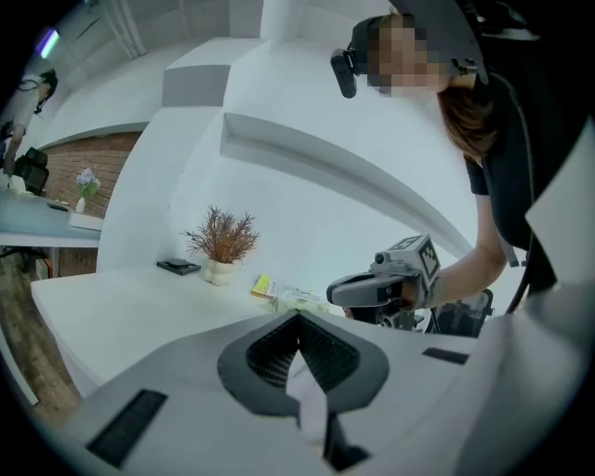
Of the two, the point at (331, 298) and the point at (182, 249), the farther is the point at (182, 249).
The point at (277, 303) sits three hundred fifty-nine millimetres from the camera.
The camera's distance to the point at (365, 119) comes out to six hundred fifteen millimetres.
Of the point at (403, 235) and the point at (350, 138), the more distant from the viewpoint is the point at (403, 235).
